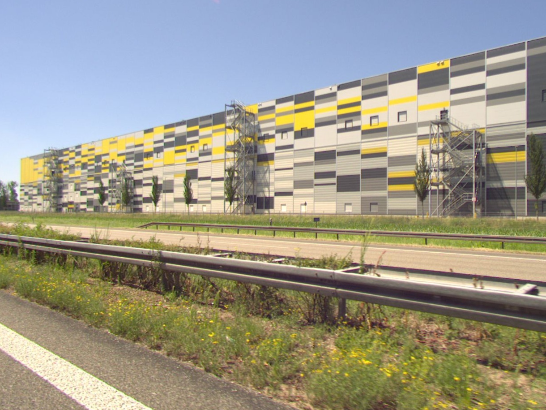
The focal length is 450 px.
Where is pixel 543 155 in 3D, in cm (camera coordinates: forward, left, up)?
(5066, -3213, 571)

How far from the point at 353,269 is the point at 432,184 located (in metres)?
69.5

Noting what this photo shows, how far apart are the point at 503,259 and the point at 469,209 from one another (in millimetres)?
63416

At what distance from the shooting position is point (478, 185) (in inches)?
2905

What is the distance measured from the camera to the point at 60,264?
11493mm

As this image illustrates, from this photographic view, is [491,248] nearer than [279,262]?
No

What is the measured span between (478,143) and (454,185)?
8020mm

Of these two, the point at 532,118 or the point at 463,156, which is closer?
the point at 532,118

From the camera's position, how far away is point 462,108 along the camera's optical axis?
76130mm

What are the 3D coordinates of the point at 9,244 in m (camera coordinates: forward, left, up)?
(13.36, 7.46, -1.10)

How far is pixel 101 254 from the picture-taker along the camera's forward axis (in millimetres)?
9179

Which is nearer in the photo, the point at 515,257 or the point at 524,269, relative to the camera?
the point at 524,269

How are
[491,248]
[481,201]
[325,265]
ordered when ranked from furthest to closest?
[481,201], [491,248], [325,265]

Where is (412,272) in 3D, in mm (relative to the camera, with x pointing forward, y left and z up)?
(11230, -3606, -1682)

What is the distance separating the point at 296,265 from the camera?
1278 centimetres

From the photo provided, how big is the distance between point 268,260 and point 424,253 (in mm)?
8379

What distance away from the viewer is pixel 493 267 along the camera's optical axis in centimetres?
1279

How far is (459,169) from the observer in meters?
72.9

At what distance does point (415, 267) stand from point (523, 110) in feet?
227

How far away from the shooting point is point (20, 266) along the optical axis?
1217cm

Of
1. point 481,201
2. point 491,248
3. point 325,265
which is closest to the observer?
point 325,265

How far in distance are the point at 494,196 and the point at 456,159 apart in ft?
28.7

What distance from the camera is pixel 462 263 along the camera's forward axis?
14.5m
